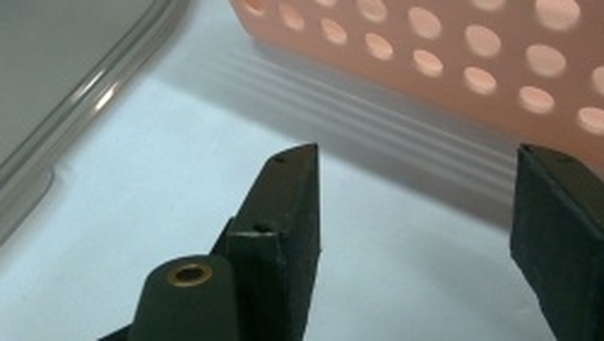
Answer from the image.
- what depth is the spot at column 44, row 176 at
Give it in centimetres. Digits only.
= 17.7
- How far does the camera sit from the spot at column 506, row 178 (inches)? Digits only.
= 5.5
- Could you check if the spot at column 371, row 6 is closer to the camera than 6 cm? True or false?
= false
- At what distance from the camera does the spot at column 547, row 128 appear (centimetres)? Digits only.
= 12.8
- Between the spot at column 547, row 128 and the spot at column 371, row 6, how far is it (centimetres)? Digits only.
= 5.5
